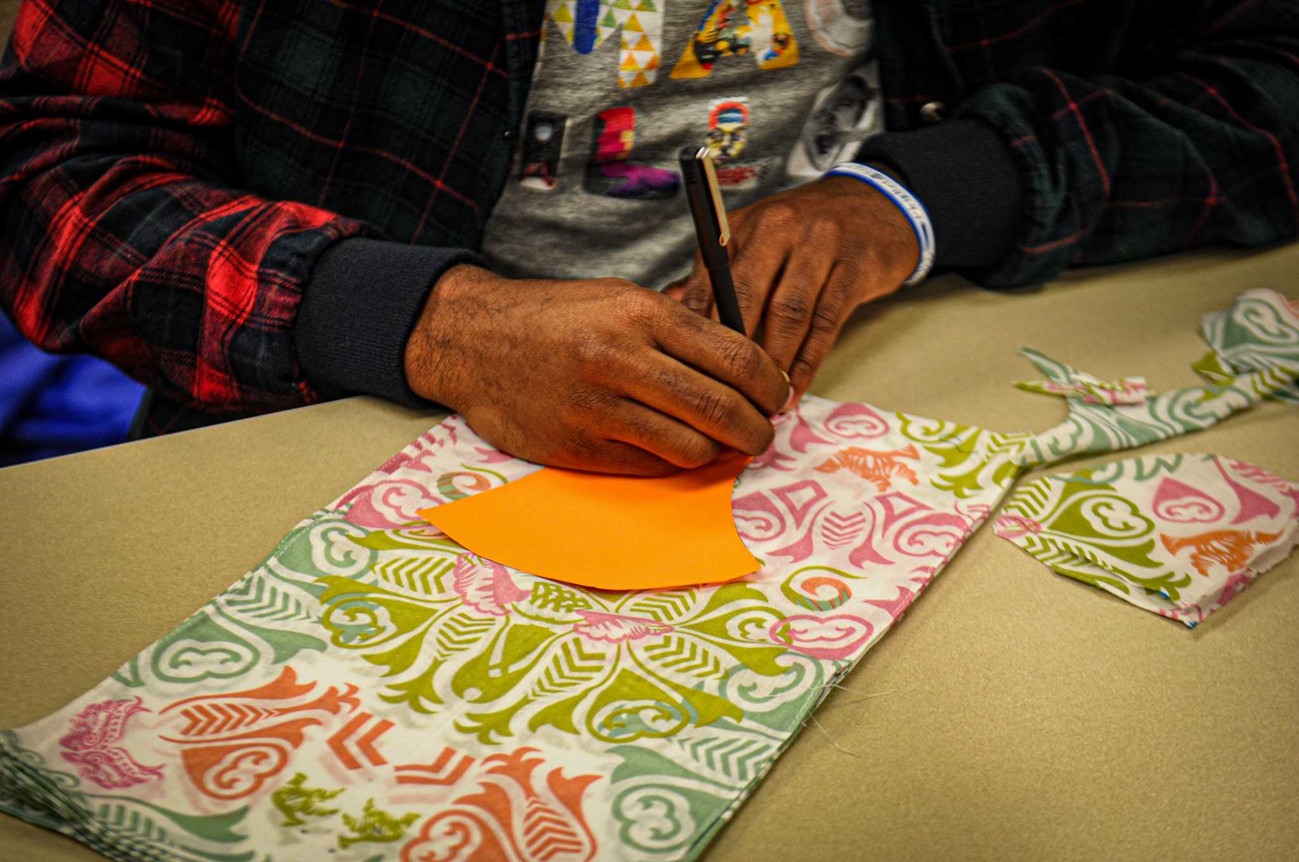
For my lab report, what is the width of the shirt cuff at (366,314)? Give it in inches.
My estimate is 2.8 inches.

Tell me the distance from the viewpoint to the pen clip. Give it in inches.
Maybe 17.7 inches.

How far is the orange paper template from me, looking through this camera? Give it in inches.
It's about 17.4 inches away.

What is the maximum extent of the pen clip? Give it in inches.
It comes to about 1.4 inches.

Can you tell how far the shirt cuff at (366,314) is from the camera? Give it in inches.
19.8 inches.

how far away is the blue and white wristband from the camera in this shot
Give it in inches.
Maybe 22.4 inches.

